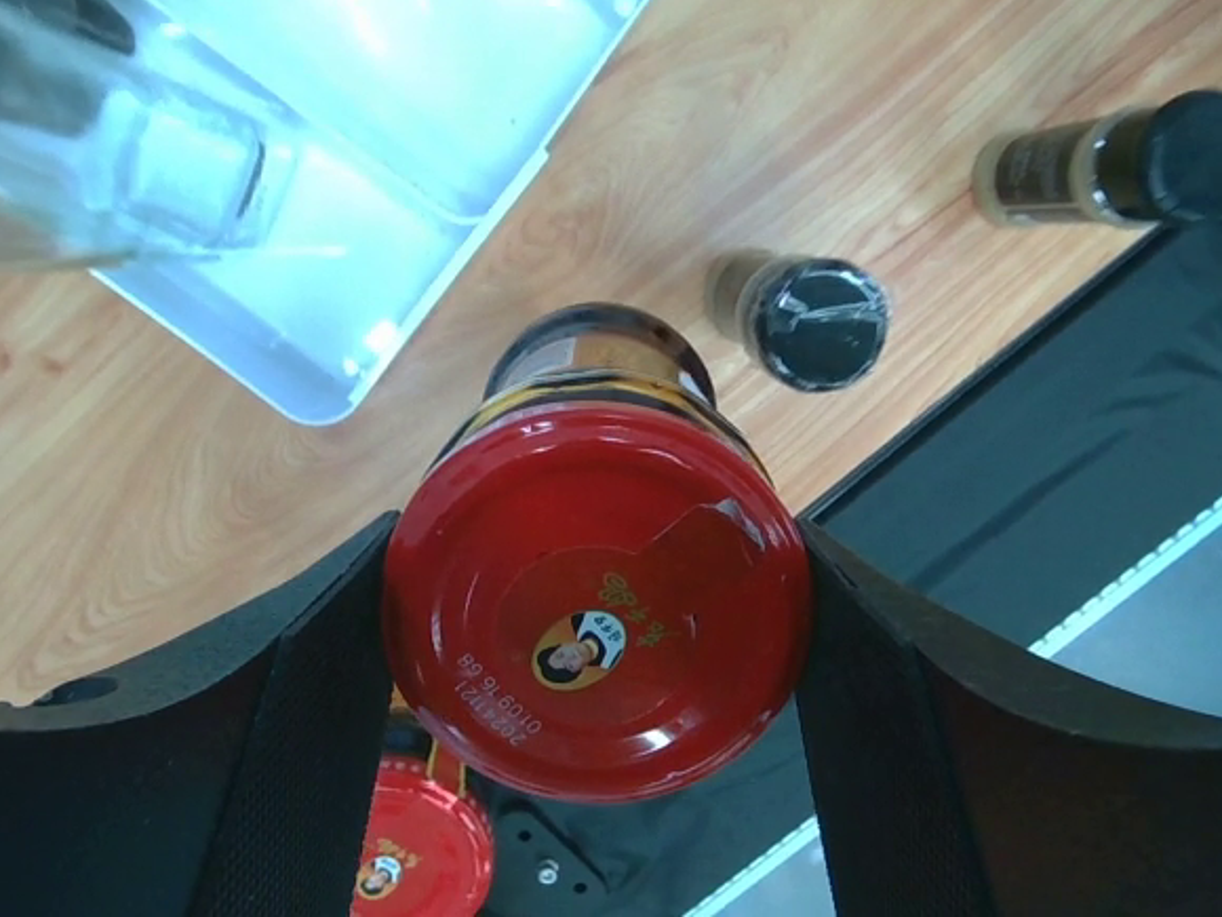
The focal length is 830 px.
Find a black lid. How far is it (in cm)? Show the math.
Location: (822, 317)
Endpoints: (821, 260), (821, 391)
Apparent size = 391 - 260 = 131 px
Physical size ≈ 3.9 cm
Depth = focal length * physical size / apparent size = 830 * 3.9 / 131 = 24.7 cm
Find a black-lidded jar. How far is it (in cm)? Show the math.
Location: (1183, 159)
Endpoints: (1115, 114), (1122, 223)
Apparent size = sqrt((1122 - 1115)^2 + (223 - 114)^2) = 109 px
Physical size ≈ 3.5 cm
Depth = focal length * physical size / apparent size = 830 * 3.5 / 109 = 26.7 cm
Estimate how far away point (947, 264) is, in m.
0.355
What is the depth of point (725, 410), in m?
0.361
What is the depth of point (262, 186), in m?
0.308
